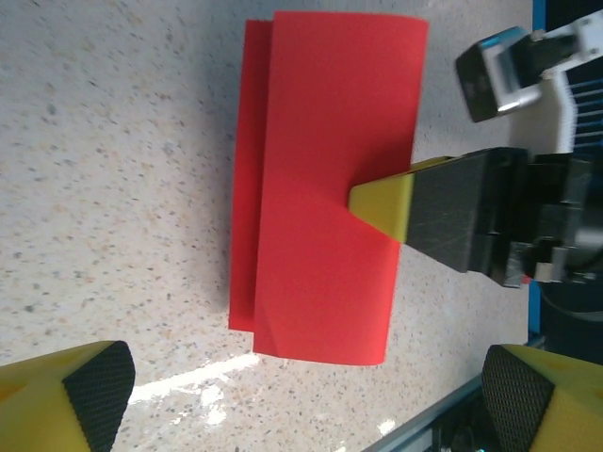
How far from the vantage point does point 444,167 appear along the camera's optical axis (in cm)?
17.5

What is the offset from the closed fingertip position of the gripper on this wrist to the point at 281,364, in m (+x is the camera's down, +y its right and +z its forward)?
(0.079, -0.018, 0.204)

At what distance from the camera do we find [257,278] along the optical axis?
21.5 cm

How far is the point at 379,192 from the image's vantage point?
7.44 inches

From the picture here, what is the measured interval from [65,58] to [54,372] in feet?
0.623

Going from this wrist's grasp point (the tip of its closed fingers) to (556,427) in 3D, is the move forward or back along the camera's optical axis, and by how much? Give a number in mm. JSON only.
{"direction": "back", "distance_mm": 26}

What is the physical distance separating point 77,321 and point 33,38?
152mm

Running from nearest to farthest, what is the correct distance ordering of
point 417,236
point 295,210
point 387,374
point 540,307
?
point 417,236
point 295,210
point 387,374
point 540,307

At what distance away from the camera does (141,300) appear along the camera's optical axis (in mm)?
226

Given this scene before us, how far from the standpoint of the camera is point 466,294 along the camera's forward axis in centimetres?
50.2

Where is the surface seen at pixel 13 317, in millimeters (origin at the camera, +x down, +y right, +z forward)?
(47, -147, 185)

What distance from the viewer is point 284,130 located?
0.664ft

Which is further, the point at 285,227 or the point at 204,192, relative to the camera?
the point at 204,192

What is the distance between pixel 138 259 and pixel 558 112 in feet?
0.806

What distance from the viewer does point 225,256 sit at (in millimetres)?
262

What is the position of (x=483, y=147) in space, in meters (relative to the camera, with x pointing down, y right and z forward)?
(-0.112, 0.262, 0.524)

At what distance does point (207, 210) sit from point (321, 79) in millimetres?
116

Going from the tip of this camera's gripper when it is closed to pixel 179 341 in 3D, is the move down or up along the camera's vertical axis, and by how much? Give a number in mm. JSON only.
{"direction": "down", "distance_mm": 42}

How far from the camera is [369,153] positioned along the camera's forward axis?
0.201 meters

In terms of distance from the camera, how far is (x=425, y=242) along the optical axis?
0.181m

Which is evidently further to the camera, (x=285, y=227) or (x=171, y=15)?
(x=171, y=15)

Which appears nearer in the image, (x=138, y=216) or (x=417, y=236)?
(x=417, y=236)

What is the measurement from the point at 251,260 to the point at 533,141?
177mm

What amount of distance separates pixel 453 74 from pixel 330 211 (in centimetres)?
36.3

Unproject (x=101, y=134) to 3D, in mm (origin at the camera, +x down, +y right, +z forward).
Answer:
(-52, -115, 209)

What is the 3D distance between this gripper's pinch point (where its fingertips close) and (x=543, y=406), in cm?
5.1

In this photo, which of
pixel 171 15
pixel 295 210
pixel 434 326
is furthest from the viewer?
pixel 434 326
